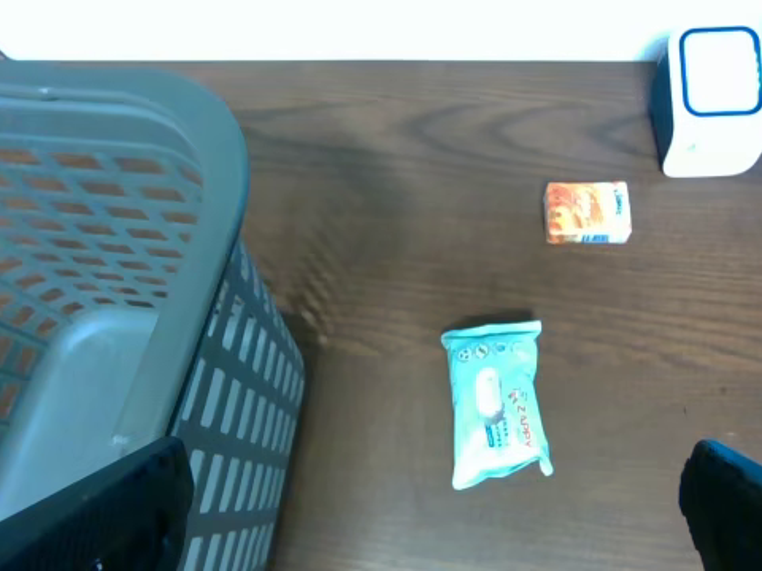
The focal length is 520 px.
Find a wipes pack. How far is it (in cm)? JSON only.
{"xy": [500, 443], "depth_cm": 39.2}
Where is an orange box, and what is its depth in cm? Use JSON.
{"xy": [584, 205], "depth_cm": 47.6}
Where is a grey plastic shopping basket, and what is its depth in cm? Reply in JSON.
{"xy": [105, 338], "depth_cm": 46.0}
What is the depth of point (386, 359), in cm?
45.9
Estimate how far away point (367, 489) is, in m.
0.417
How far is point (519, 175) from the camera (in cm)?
52.7
